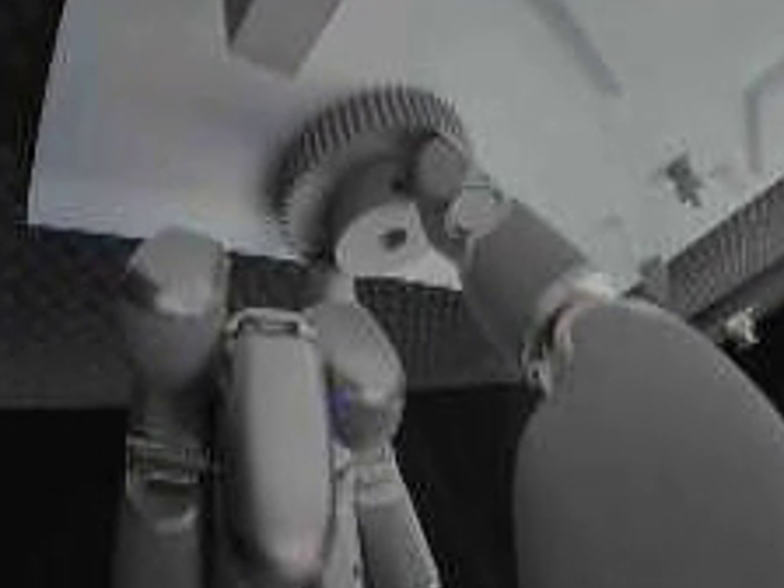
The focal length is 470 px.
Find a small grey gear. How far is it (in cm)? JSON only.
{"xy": [376, 124], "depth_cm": 11.1}
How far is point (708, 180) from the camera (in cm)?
24.9
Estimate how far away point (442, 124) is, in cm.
12.2
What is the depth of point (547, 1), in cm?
10.8
